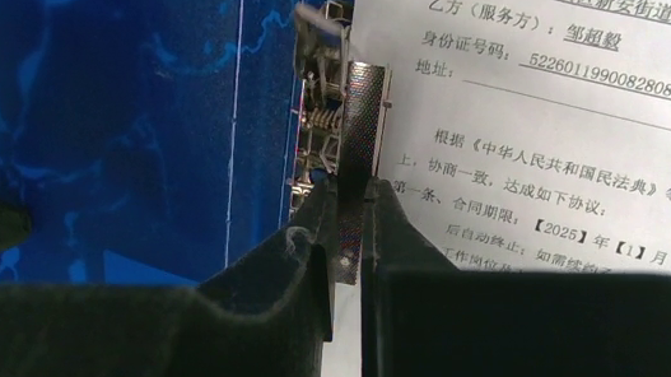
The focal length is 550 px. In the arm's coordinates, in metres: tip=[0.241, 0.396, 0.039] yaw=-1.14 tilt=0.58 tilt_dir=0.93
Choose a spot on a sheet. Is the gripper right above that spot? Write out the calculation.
Sheet: pixel (637, 15)
Going straight down, the gripper lands at: (374, 162)
Offset right in the picture ≈ 0.067 m
Offset up in the picture ≈ 0.047 m
Picture right, in the arm's axes = (cos(yaw), sin(yaw)) = (cos(-1.14), sin(-1.14)) = (0.418, -0.909)
Picture up, in the arm's axes = (-sin(yaw), cos(yaw)) = (0.909, 0.418)
Move = offset right * picture right + offset up * picture up = 0.067 * (0.418, -0.909) + 0.047 * (0.909, 0.418) = (0.071, -0.041) m
New position = tip + move = (0.241, 0.396) + (0.071, -0.041) = (0.312, 0.355) m
Length of the move = sqrt(0.071^2 + (-0.041)^2) = 0.082 m
Lined up (within 0.02 m)? 0.082 >= 0.02, so no
